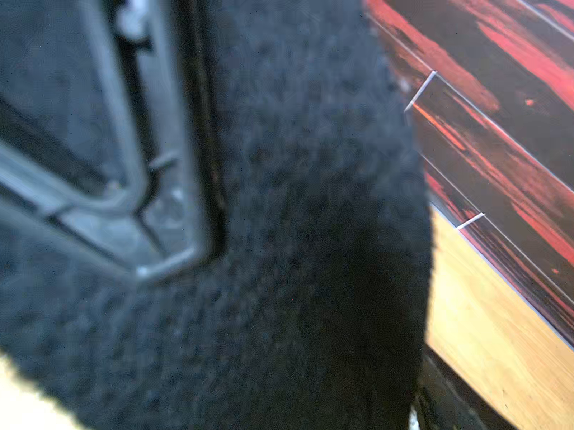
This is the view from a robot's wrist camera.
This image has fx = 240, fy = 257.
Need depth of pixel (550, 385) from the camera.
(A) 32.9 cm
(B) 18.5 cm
A
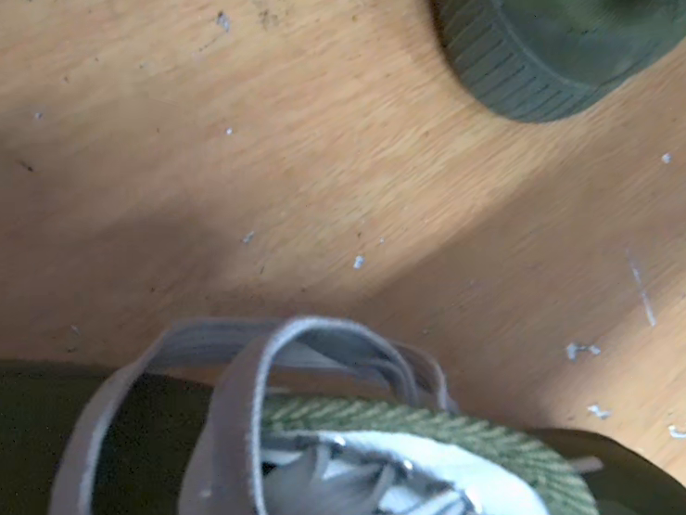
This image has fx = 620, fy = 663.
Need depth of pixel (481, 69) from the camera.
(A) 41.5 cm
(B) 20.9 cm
B
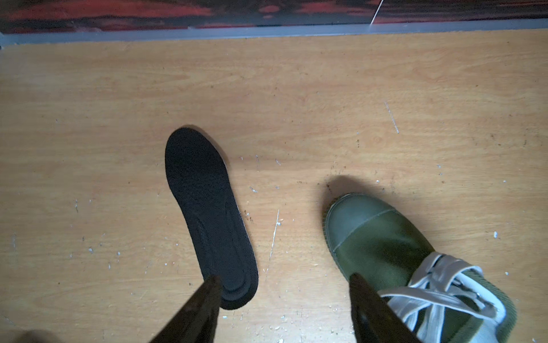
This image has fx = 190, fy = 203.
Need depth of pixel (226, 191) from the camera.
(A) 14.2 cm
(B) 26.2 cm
B
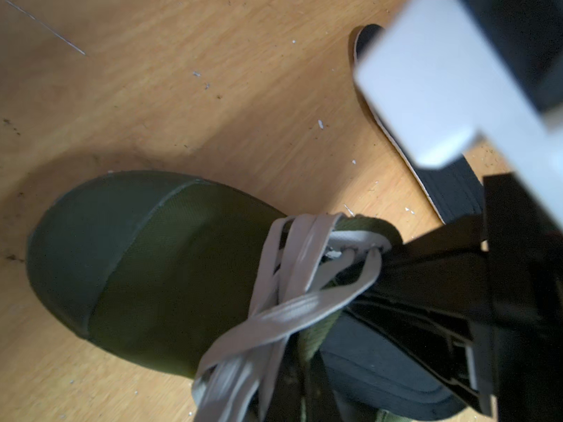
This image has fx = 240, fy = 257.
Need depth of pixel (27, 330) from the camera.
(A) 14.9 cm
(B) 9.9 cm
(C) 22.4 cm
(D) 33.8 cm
A
